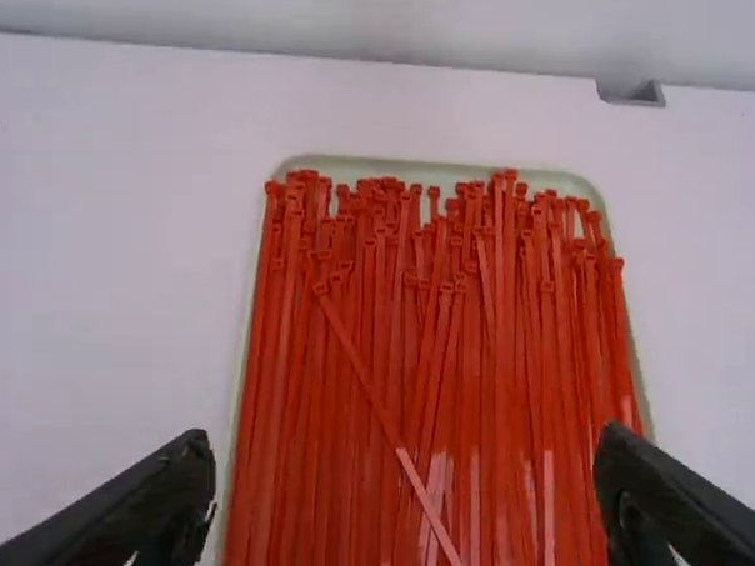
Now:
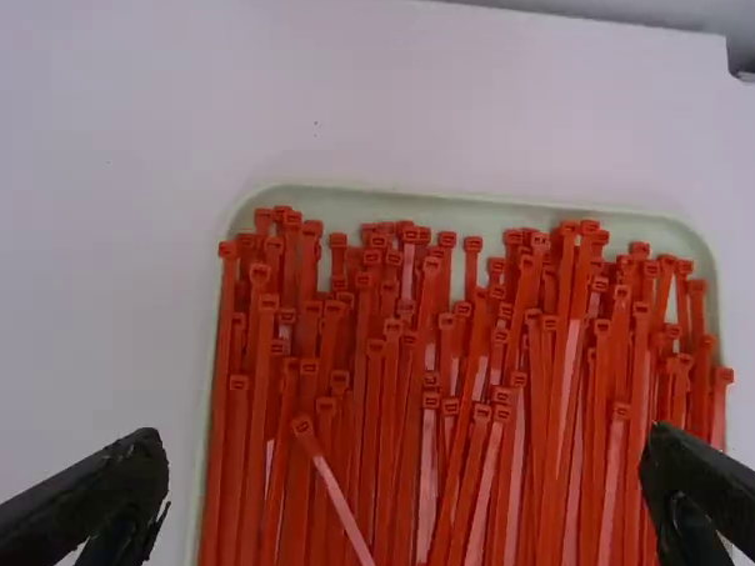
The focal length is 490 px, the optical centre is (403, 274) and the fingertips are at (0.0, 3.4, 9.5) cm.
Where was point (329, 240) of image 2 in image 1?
[337, 189]
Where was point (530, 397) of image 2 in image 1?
[481, 278]
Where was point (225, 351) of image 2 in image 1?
[267, 246]
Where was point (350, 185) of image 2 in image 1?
[350, 155]
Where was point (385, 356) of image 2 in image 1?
[376, 248]
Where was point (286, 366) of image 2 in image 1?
[309, 255]
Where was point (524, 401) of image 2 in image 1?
[477, 282]
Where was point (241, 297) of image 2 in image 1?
[278, 217]
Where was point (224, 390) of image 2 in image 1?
[266, 269]
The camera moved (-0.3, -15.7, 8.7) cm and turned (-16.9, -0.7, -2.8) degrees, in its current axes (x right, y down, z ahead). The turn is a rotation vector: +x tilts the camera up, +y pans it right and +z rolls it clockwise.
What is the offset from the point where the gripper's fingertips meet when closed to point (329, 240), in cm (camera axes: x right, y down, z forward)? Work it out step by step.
Same point in image 1: (337, 189)
Lens distortion: small
Corrected for the turn = (337, 189) rotated by (16.9, 0.7, 2.8) degrees = (345, 24)
Parallax in y = 24 - 240 = -216 px
Pixels from centre = 24 - 274 = -250 px
Depth = (focal length * move down - pixels from centre * move ahead) / parallax = (490 * (-15.7) - (-250) * 8.7) / (-216) = (-7693 - (-2175)) / (-216) = -5518 / (-216) = 25.5 cm
Right of the camera = (x - centre x) * depth / focal length = (329 - 403) * 25.5 / 490 = -3.9 cm
Down from the camera = (y - centre y) * depth / focal length = (240 - 274) * 25.5 / 490 = -1.8 cm
Offset = (right, down, depth) - fingertips = (-3.9, -1.8, 25.5) - (0.0, 3.4, 9.5) = (-3.9, -5.2, 16.0) cm
Between the fingers? no
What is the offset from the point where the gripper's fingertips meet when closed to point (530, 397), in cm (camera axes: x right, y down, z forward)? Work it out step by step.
Same point in image 1: (481, 278)
Lens distortion: small
Corrected for the turn = (481, 278) rotated by (16.9, 0.7, 2.8) degrees = (494, 134)
Parallax in y = 134 - 397 = -263 px
Pixels from centre = 134 - 274 = -140 px
Depth = (focal length * move down - pixels from centre * move ahead) / parallax = (490 * (-15.7) - (-140) * 8.7) / (-263) = (-7693 - (-1218)) / (-263) = -6475 / (-263) = 24.6 cm
Right of the camera = (x - centre x) * depth / focal length = (530 - 403) * 24.6 / 490 = 6.4 cm
Down from the camera = (y - centre y) * depth / focal length = (397 - 274) * 24.6 / 490 = 6.2 cm
Offset = (right, down, depth) - fingertips = (6.4, 6.2, 24.6) - (0.0, 3.4, 9.5) = (6.4, 2.8, 15.1) cm
Between the fingers? no
